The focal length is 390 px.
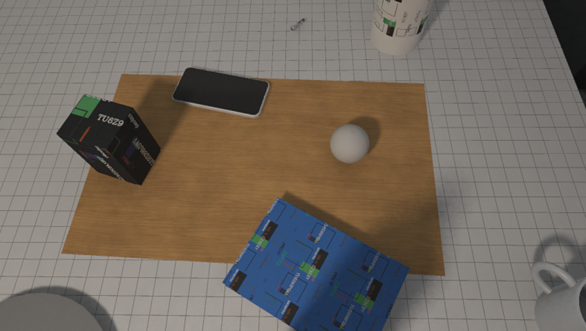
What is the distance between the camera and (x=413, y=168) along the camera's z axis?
578 millimetres

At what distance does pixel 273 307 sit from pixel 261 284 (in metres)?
0.03

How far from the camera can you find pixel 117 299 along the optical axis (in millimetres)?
505

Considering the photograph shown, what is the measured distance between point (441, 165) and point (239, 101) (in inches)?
12.98

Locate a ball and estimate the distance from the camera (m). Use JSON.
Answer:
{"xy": [350, 143], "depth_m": 0.539}

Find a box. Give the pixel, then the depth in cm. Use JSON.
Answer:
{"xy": [110, 138], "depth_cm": 48.3}

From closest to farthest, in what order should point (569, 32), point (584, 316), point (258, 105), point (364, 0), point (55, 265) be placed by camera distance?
point (584, 316) < point (55, 265) < point (258, 105) < point (364, 0) < point (569, 32)

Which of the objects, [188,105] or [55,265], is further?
[188,105]

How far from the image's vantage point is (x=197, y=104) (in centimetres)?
63.3

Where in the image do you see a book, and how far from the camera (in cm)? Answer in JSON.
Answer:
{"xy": [315, 274], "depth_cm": 49.0}

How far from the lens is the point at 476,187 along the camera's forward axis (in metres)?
0.56

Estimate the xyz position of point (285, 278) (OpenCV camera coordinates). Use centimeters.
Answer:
(-1.0, 14.2, 48.9)

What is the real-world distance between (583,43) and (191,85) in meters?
1.40

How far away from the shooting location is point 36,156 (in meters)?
0.61

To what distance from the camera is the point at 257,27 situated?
71.9cm

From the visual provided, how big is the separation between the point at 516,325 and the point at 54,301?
57.5 cm

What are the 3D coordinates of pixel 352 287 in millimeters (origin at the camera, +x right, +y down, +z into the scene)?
(73, 151, 482)

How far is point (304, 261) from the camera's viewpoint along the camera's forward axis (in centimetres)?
49.9

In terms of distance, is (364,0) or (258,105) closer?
(258,105)

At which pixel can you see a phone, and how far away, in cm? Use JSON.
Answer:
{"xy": [221, 92], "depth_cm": 64.2}

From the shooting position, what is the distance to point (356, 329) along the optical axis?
1.510ft
